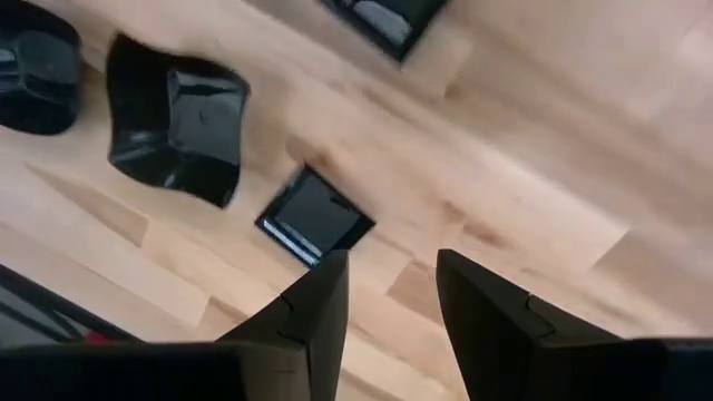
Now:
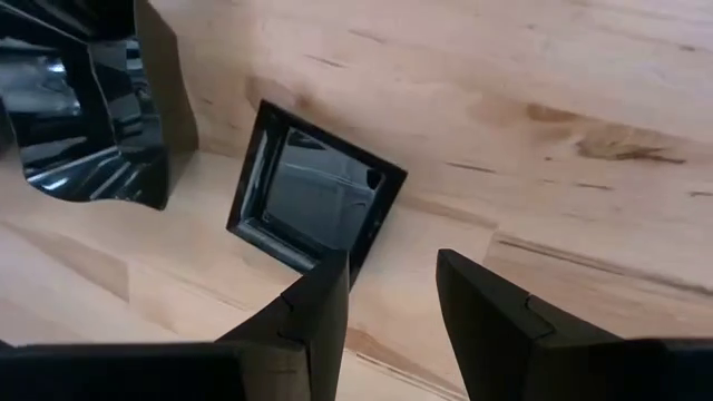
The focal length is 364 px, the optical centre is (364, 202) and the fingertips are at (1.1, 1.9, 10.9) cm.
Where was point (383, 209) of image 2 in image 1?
[357, 235]
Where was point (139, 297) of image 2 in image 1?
[151, 246]
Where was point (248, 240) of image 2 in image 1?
[270, 235]
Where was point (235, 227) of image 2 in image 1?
[261, 224]
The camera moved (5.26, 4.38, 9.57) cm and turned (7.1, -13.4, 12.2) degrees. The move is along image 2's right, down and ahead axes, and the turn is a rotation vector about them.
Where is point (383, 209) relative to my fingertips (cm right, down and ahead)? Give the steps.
In image 1: (357, 235)
Lens distortion: small
Corrected for the turn = (357, 235) rotated by (-7.1, 13.4, -12.2) degrees = (456, 274)
Disparity in x = 456 − 383 = 73 px
Pixels from centre = 456 − 364 = 92 px
Depth = (focal length × move right − pixels from centre × move ahead) ÷ disparity = (364 × 5.26 − 92 × 9.57) ÷ 73 = (1914.64 − 880.44) ÷ 73 = 1034.2 ÷ 73 = 14.2 cm
Right of the camera = (x − centre x) × depth ÷ focal length = (383 − 364) × 14.2 ÷ 364 = 0.7 cm
Down from the camera = (y − centre y) × depth ÷ focal length = (209 − 202) × 14.2 ÷ 364 = 0.3 cm
From the fingertips = (right, down, depth) − fingertips = (0.7, 0.3, 14.2) − (1.1, 1.9, 10.9) = (-0.4, -1.6, 3.3) cm
Is that point where the fingertips would close? no
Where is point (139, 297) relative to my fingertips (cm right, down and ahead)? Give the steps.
In image 1: (151, 246)
Lens distortion: small
Corrected for the turn = (151, 246) rotated by (-7.1, 13.4, -12.2) degrees = (266, 319)
Disparity in x = 266 − 139 = 127 px
Pixels from centre = 266 − 364 = -98 px
Depth = (focal length × move right − pixels from centre × move ahead) ÷ disparity = (364 × 5.26 − (-98) × 9.57) ÷ 127 = (1914.64 − (-937.86)) ÷ 127 = 2852.5 ÷ 127 = 22.5 cm
Right of the camera ≈ -14.1 cm
Down from the camera ≈ 6.0 cm
From the fingertips = (right, down, depth) − fingertips = (-14.1, 6.0, 22.5) − (1.1, 1.9, 10.9) = (-15.2, 4.1, 11.6) cm
Is that point where the fingertips would close? no
